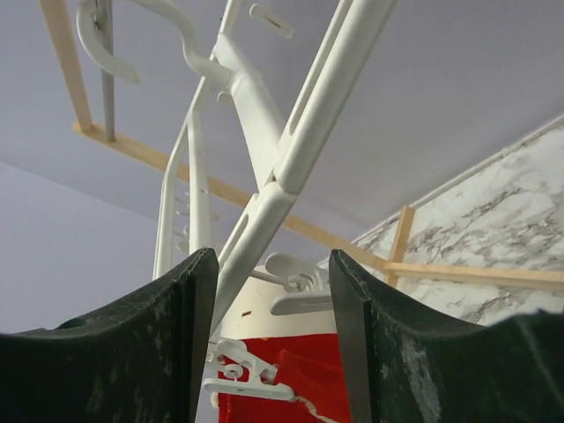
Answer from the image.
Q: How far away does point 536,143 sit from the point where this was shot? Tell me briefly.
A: Roughly 0.535 meters.
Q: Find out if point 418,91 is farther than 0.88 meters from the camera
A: No.
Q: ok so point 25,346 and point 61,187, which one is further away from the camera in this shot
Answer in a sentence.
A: I'd go with point 61,187.
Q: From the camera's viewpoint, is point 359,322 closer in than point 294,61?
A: Yes.
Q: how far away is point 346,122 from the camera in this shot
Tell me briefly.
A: Depth: 0.577 meters.
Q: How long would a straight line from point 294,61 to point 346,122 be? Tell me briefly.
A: ~0.139 meters
